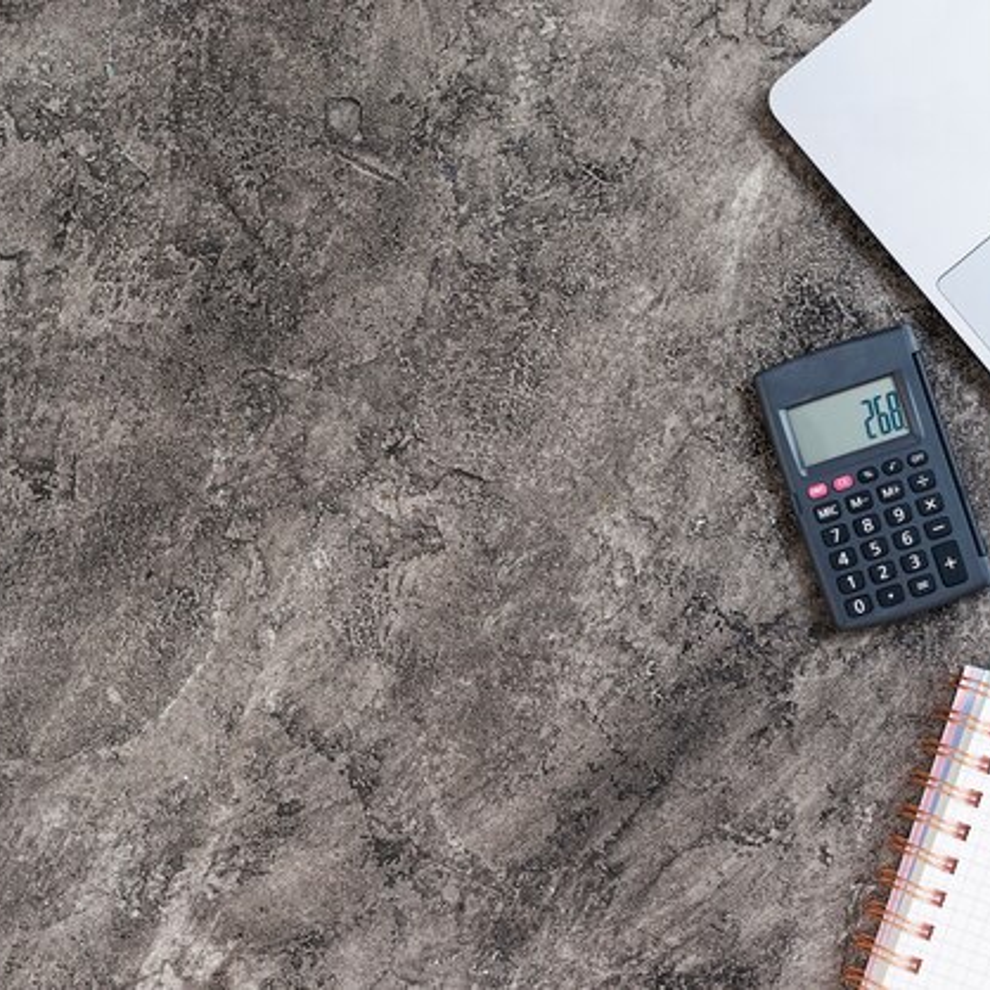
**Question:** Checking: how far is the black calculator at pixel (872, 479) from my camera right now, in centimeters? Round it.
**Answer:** ~93cm

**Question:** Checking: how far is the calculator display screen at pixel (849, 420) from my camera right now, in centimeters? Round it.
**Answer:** ~94cm

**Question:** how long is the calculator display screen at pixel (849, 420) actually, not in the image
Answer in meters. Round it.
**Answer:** ~0.05m

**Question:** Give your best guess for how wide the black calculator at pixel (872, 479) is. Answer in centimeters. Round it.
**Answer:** ~6cm

